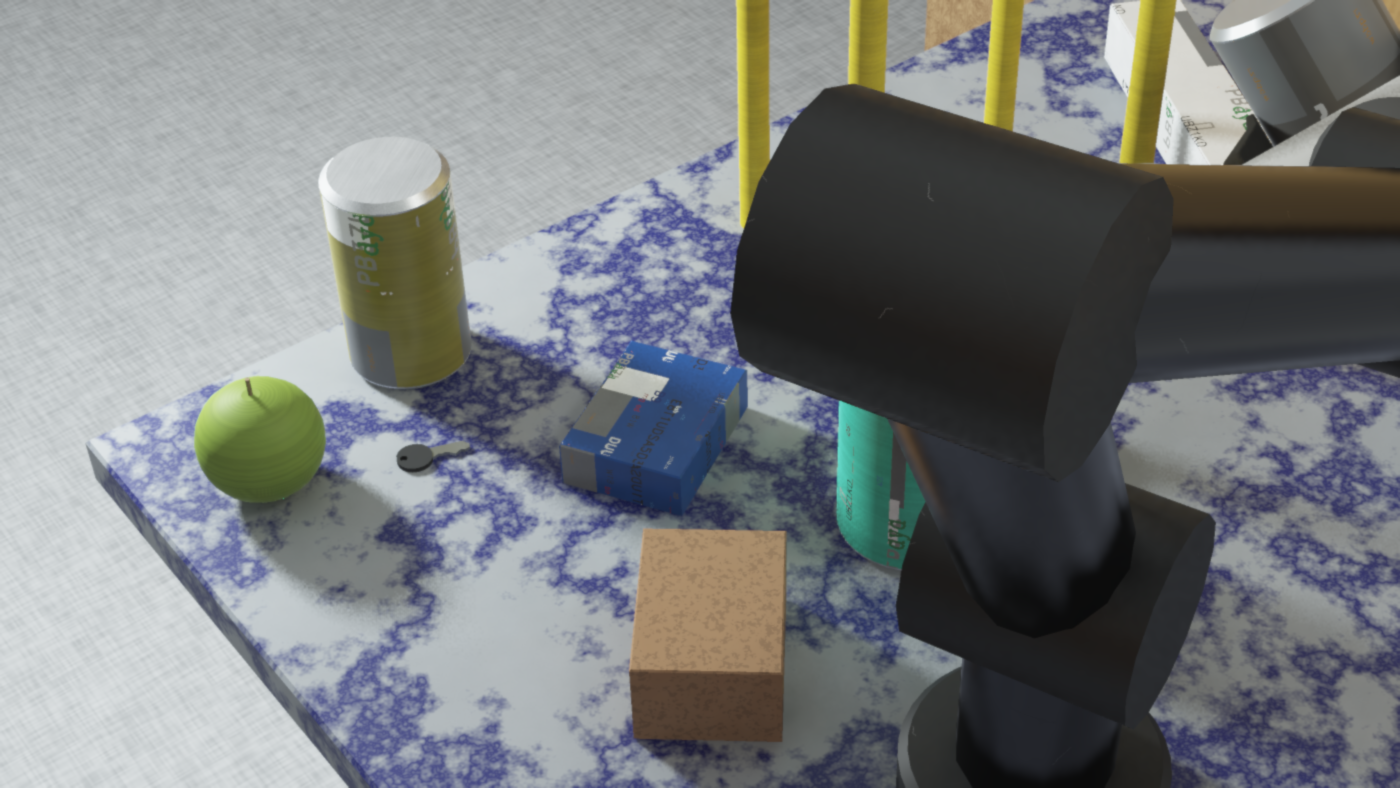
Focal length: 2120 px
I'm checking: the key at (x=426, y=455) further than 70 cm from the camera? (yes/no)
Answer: Yes.
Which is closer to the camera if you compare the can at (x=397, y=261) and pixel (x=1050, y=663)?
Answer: Pixel (x=1050, y=663).
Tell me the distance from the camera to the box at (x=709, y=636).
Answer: 92.5 cm.
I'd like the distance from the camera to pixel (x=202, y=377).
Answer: 224.3 cm.
